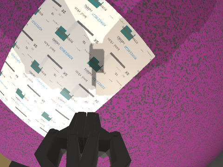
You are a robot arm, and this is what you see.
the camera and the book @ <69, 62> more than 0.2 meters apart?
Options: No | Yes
No
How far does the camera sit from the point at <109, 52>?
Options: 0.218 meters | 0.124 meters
0.124 meters
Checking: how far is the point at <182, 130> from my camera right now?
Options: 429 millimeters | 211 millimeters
211 millimeters
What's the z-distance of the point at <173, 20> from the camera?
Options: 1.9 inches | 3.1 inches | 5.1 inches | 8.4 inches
5.1 inches
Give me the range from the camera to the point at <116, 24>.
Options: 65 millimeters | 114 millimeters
114 millimeters
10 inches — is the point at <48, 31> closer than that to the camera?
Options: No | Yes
Yes
